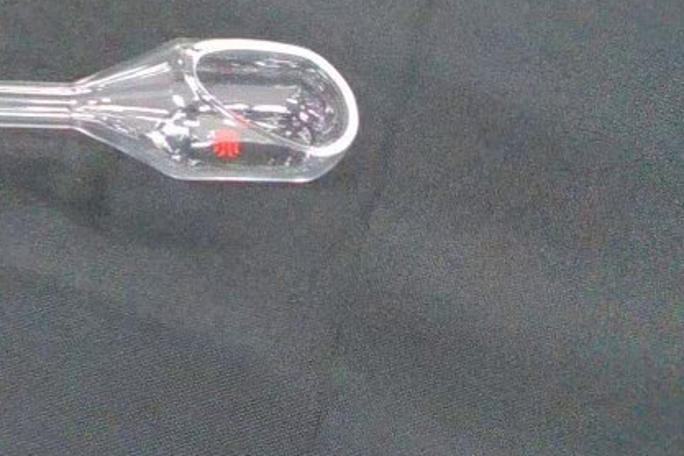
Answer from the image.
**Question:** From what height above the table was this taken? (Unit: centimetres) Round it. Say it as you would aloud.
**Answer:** Twenty-two centimetres.

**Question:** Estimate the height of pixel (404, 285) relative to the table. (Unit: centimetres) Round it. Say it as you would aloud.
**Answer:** Zero centimetres.

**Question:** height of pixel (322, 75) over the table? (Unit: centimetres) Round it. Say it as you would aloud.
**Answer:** Two centimetres.

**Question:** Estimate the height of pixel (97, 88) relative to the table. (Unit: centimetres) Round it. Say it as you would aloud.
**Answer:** Two centimetres.

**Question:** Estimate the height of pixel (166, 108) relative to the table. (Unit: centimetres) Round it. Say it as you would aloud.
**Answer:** Two centimetres.

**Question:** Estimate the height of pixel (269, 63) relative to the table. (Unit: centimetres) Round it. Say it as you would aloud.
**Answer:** Two centimetres.

